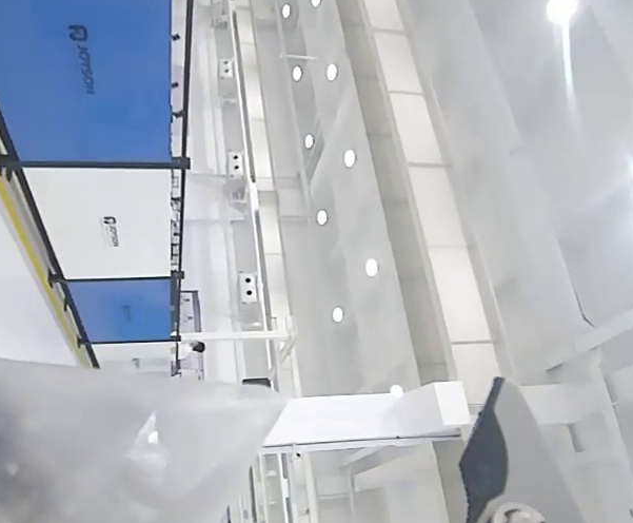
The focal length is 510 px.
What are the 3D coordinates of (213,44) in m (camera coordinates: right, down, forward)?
(-1.413, -2.908, 7.267)

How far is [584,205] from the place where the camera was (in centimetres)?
451.3

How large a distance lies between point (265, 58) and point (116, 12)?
578.1 cm

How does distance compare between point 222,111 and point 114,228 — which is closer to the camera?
point 114,228

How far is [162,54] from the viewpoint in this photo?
8.332 ft

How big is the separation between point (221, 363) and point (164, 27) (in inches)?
187.04

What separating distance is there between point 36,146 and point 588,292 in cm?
421.8

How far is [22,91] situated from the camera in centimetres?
253.4

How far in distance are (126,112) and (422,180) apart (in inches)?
148.00

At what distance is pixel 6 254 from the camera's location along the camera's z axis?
115.81 inches

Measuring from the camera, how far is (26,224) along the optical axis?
3312 mm

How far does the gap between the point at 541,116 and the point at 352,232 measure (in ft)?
8.164

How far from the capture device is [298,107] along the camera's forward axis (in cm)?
783.8

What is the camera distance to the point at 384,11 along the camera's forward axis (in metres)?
6.573

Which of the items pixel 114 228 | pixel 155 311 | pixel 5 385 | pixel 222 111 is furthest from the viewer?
pixel 222 111

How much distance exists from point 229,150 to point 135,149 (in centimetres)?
413.9

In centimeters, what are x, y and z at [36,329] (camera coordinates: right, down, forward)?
(-210.8, 48.0, 353.9)

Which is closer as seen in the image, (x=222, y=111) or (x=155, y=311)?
(x=155, y=311)

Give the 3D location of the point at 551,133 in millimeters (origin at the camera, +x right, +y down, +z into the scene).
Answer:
(1997, -1072, 4851)

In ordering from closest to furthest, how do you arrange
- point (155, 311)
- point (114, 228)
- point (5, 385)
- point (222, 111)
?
point (5, 385), point (114, 228), point (155, 311), point (222, 111)

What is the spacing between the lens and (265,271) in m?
7.040

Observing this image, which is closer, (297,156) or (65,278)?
(65,278)

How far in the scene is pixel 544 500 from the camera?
90 millimetres
